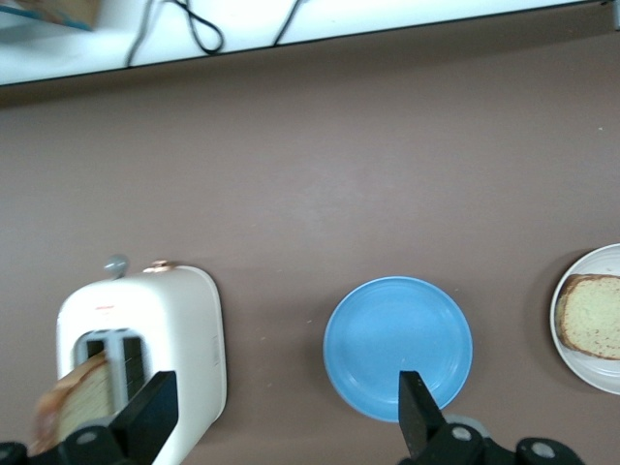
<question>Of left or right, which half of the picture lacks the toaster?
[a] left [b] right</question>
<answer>[b] right</answer>
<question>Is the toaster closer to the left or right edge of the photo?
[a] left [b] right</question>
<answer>[a] left</answer>
